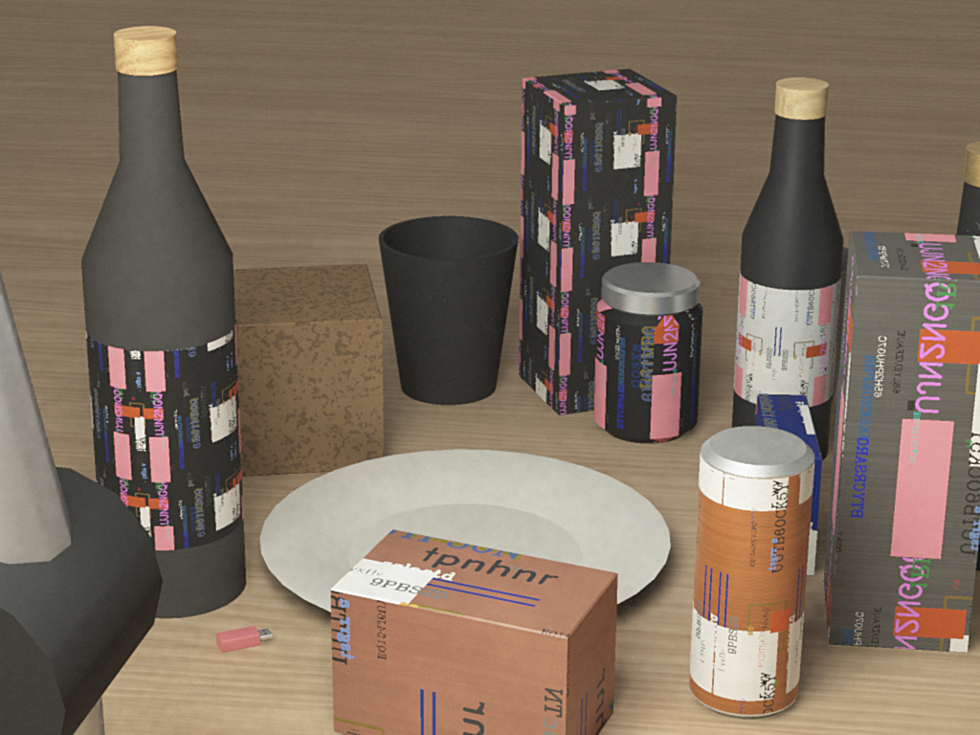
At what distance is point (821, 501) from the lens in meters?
1.24

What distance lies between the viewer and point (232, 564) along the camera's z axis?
43.98 inches

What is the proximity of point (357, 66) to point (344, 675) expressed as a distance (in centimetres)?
129.0

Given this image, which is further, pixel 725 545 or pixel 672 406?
pixel 672 406

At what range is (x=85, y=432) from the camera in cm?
132.8

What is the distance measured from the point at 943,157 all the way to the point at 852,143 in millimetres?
87

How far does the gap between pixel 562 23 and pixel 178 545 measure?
1.40m

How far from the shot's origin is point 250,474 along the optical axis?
1.27 metres

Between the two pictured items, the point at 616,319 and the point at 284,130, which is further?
the point at 284,130

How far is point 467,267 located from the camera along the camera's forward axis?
1.32 meters

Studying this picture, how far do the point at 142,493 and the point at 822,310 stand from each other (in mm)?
422

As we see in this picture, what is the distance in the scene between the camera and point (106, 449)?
1083mm

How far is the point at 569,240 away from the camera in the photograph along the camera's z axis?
131.4cm

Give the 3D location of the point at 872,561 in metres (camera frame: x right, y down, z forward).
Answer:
(0.192, 0.097, 1.065)

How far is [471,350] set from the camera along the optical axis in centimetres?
135.5

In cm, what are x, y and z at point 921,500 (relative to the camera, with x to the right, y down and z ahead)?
(21.3, 6.6, 105.0)

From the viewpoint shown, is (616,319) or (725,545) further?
(616,319)
